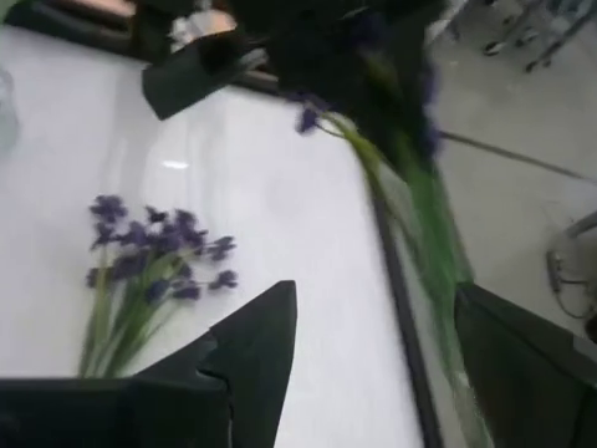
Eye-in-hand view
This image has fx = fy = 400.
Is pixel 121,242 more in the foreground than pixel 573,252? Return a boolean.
True
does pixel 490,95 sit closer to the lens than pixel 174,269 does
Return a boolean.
False
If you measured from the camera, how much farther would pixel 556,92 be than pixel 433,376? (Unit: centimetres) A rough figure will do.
310 centimeters.
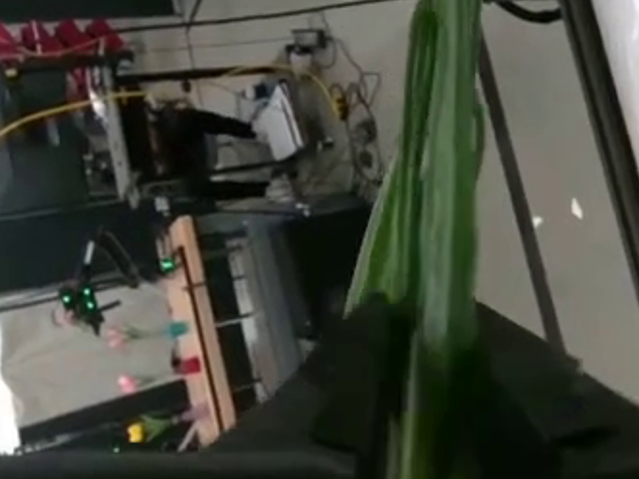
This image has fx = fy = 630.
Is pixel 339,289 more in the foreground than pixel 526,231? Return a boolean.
False
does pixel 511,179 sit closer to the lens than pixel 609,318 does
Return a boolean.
False
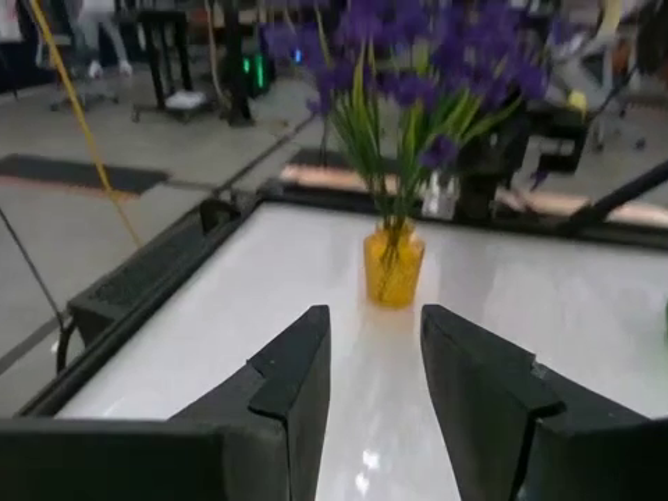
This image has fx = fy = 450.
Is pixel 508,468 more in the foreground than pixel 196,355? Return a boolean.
True
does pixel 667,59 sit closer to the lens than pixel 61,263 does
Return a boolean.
False
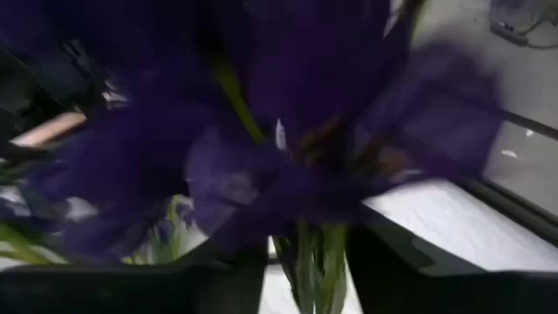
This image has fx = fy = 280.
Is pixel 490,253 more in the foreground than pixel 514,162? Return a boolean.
True
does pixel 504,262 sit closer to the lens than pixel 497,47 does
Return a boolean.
True
